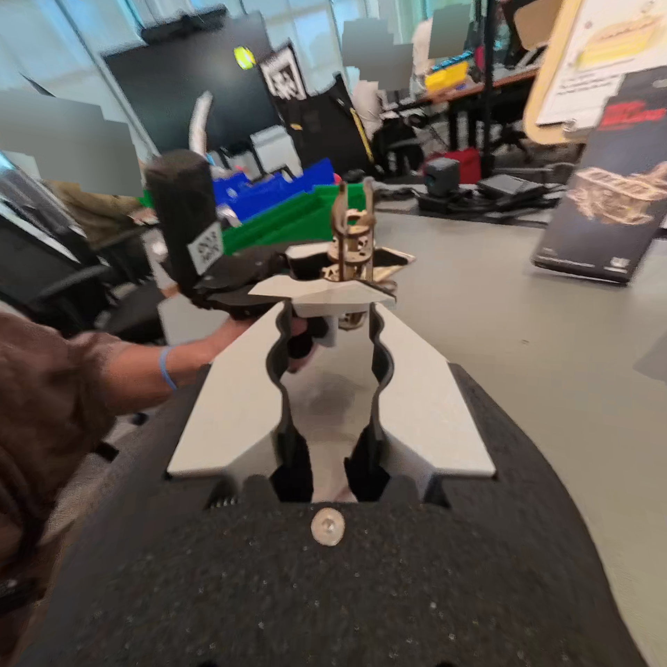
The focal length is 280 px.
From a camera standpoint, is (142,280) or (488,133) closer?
(488,133)

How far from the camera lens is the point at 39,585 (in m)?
0.235

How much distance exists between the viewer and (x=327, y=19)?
15.337ft

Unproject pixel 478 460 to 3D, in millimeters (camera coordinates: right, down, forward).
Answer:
(33, 29, 64)

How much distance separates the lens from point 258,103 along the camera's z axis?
3.332 m

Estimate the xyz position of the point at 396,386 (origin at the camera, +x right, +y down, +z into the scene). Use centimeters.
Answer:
(1.9, 1.6, 8.4)

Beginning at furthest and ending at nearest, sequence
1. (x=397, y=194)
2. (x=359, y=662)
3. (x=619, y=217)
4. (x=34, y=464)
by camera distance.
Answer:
(x=397, y=194) > (x=619, y=217) > (x=34, y=464) > (x=359, y=662)

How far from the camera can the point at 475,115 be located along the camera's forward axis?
240.8cm

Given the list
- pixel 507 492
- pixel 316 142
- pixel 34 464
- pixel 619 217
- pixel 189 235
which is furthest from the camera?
pixel 316 142

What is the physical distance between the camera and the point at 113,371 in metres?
0.302

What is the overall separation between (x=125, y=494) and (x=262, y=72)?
7.214 ft

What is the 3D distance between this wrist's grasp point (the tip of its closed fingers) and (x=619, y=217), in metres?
0.352

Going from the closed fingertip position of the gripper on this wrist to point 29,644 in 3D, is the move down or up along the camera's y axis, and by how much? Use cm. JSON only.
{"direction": "down", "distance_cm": 6.0}

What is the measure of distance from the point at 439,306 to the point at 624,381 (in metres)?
0.188

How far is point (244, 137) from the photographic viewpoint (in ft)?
11.151

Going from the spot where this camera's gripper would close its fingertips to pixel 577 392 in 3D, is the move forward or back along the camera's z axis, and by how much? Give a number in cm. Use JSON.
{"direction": "forward", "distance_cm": 8.3}

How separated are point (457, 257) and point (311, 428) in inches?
13.75

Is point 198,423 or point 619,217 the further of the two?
point 619,217

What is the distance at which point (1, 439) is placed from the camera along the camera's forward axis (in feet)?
0.815

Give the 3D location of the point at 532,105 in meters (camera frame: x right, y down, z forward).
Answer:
(0.281, -0.322, 0.394)

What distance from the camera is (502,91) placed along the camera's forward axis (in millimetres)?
2064

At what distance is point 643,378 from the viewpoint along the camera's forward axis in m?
0.227

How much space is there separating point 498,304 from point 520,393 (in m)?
0.132

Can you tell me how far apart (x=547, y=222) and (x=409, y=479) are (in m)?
0.545

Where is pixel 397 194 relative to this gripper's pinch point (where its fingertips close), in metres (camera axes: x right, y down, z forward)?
(0.168, -0.350, 0.580)

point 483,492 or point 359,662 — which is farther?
point 483,492

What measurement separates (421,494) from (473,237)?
1.673ft
